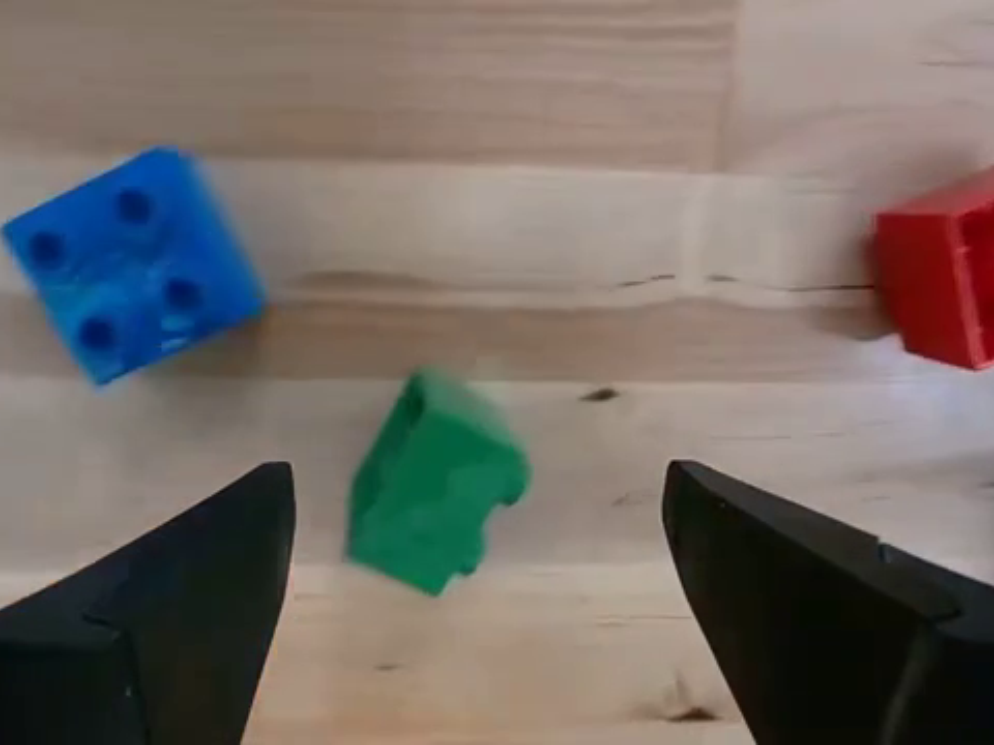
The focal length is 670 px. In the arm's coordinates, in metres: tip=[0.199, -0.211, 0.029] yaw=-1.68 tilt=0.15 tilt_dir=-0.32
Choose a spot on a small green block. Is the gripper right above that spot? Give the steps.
Small green block: at (435, 481)
Going straight down, the gripper lands at: (481, 471)
Offset right in the picture ≈ -0.008 m
Offset up in the picture ≈ -0.002 m
Picture right, in the arm's axes = (cos(yaw), sin(yaw)) = (cos(-1.68), sin(-1.68)) = (-0.109, -0.994)
Picture up, in the arm's axes = (-sin(yaw), cos(yaw)) = (0.994, -0.109)
Move = offset right · picture right + offset up · picture up = -0.008 · (-0.109, -0.994) + (-0.002) · (0.994, -0.109) = (-0.001, 0.008) m
Target = tip + move = (0.199, -0.211) + (-0.001, 0.008) = (0.198, -0.203) m
Length of the move = √((-0.001)² + 0.008²) = 0.008 m
Lined up (within 0.02 m)? 0.008 < 0.02, so yes
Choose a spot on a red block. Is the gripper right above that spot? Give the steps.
Red block: at (980, 257)
Going straight down, the gripper lands at: (481, 471)
Offset right in the picture ≈ 0.098 m
Offset up in the picture ≈ 0.037 m
Picture right, in the arm's axes = (cos(yaw), sin(yaw)) = (cos(-1.68), sin(-1.68)) = (-0.109, -0.994)
Picture up, in the arm's axes = (-sin(yaw), cos(yaw)) = (0.994, -0.109)
Move = offset right · picture right + offset up · picture up = 0.098 · (-0.109, -0.994) + 0.037 · (0.994, -0.109) = (0.026, -0.101) m
Target = tip + move = (0.199, -0.211) + (0.026, -0.101) = (0.225, -0.312) m
Length of the move = √(0.026² + (-0.101)²) = 0.104 m
Lined up (within 0.02 m)? 0.104 ≥ 0.02, so no
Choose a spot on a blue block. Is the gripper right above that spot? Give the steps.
Blue block: at (135, 263)
Going straight down, the gripper lands at: (481, 471)
Offset right in the picture ≈ -0.059 m
Offset up in the picture ≈ 0.036 m
Picture right, in the arm's axes = (cos(yaw), sin(yaw)) = (cos(-1.68), sin(-1.68)) = (-0.109, -0.994)
Picture up, in the arm's axes = (-sin(yaw), cos(yaw)) = (0.994, -0.109)
Move = offset right · picture right + offset up · picture up = -0.059 · (-0.109, -0.994) + 0.036 · (0.994, -0.109) = (0.042, 0.055) m
Target = tip + move = (0.199, -0.211) + (0.042, 0.055) = (0.241, -0.156) m
Length of the move = √(0.042² + 0.055²) = 0.069 m
Lined up (within 0.02 m)? 0.069 ≥ 0.02, so no
